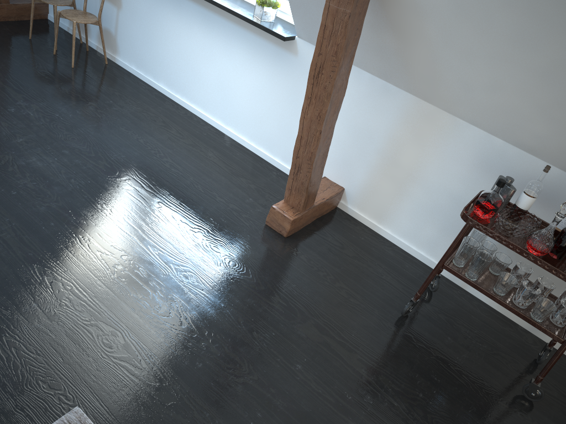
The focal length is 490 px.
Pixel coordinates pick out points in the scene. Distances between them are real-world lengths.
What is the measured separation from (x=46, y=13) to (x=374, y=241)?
3961 millimetres

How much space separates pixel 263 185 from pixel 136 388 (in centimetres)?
178

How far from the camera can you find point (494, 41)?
2136mm

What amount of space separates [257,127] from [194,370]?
2067 mm

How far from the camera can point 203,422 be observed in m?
1.97

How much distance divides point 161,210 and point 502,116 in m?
1.97

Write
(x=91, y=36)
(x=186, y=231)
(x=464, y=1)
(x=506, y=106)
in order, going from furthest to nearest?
(x=91, y=36)
(x=186, y=231)
(x=506, y=106)
(x=464, y=1)

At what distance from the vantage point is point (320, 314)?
261 centimetres

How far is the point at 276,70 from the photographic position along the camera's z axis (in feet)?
11.3

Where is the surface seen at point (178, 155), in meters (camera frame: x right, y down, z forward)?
(-0.74, -0.40, 3.50)

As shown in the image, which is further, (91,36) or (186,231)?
(91,36)

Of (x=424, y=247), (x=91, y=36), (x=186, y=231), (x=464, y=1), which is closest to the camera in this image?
(x=464, y=1)

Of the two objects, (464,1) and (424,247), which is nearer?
(464,1)

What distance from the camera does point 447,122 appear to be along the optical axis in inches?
111

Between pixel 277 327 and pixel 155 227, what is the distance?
93cm

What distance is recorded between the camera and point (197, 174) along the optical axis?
3364 mm

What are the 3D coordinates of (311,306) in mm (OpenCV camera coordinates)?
(154, 508, 2644)

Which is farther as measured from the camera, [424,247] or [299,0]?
[424,247]

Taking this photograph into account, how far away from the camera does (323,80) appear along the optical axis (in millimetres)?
2472

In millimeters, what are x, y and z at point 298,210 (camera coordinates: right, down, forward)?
(98, -9, 3057)

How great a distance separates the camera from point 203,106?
399 cm

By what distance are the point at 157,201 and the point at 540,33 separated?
2187mm

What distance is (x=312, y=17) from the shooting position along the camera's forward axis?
292 cm
